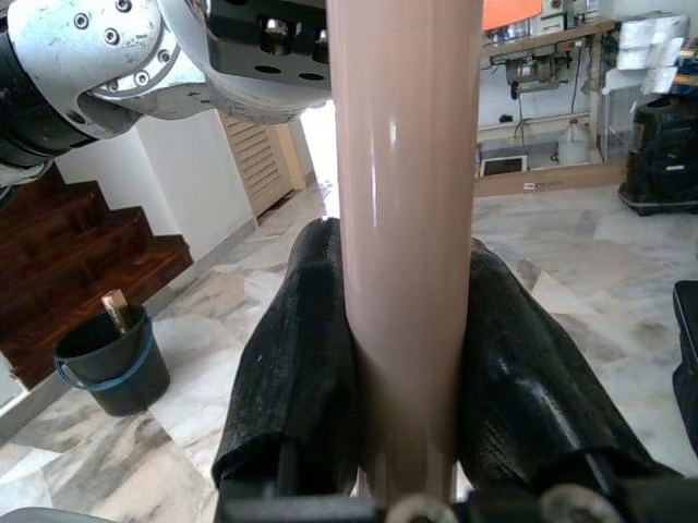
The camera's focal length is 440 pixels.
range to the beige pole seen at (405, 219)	5.6 cm.
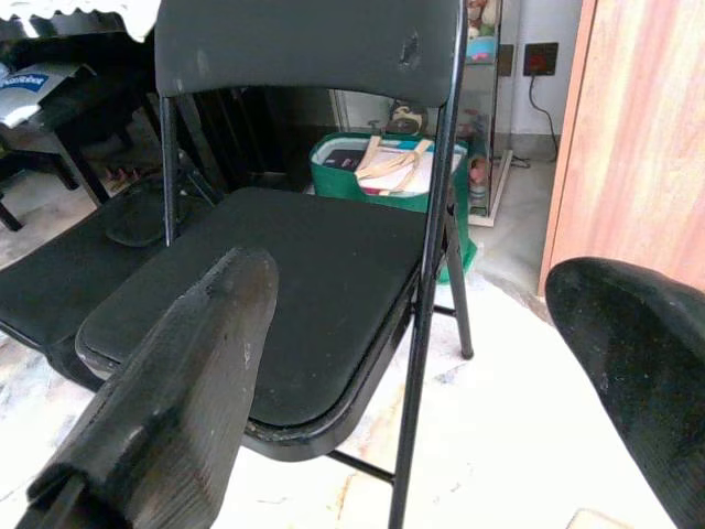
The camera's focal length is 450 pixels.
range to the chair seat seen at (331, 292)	53.4 cm.
